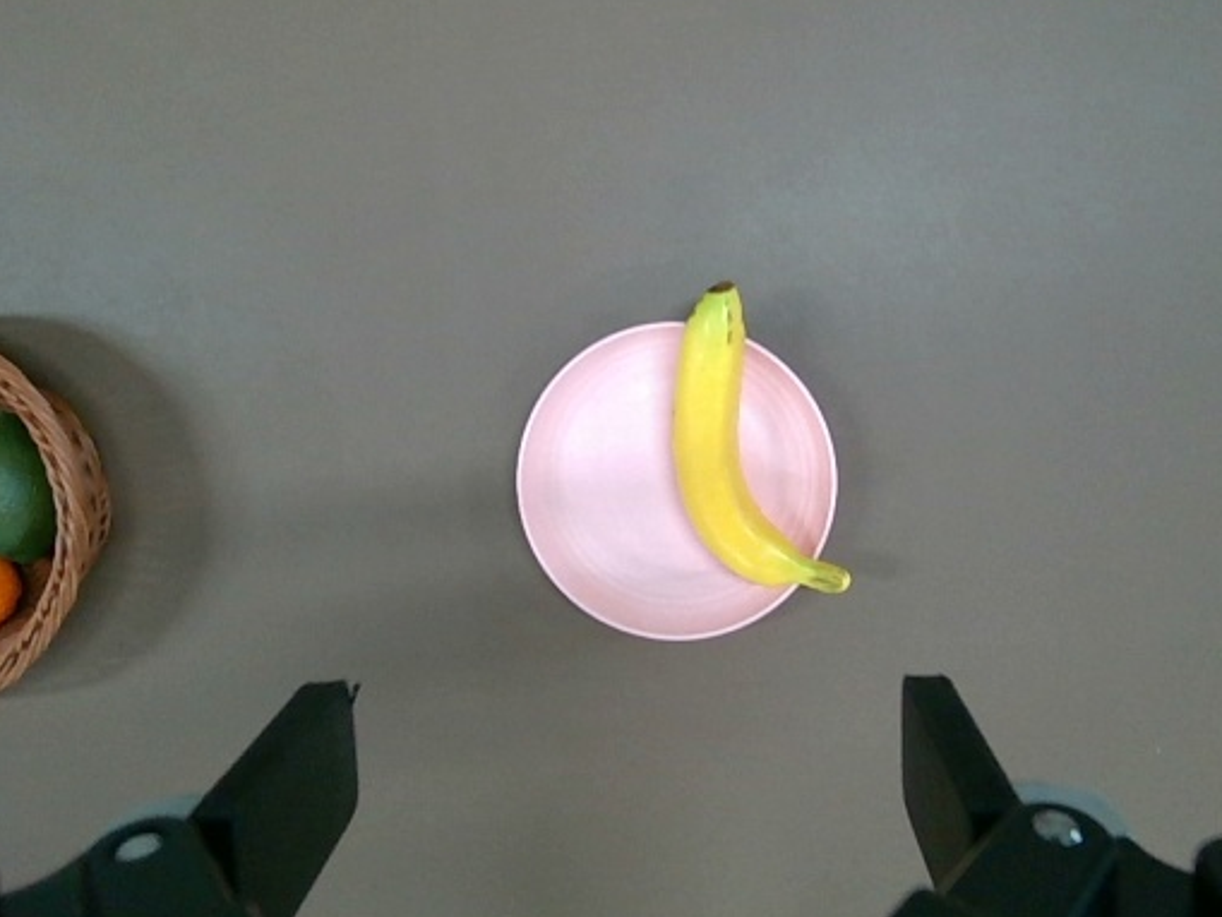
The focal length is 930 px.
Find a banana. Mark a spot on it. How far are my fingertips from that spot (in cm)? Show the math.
Where the fingertips would meet: at (629, 695), depth ≈ 16.4 cm
Banana: at (733, 450), depth ≈ 57.4 cm
Ahead = object depth - fingertip depth = 57.4 - 16.4 = 41.0 cm
Right of the fingertips ≈ 3.7 cm
Down from the fingertips ≈ -0.2 cm
Distance = sqrt(ahead^2 + right^2 + down^2) = sqrt(41.0^2 + 3.7^2 + (-0.2)^2) = 41.2 cm
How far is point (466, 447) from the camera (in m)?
0.605
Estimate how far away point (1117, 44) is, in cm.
57.8
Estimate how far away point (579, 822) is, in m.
0.613
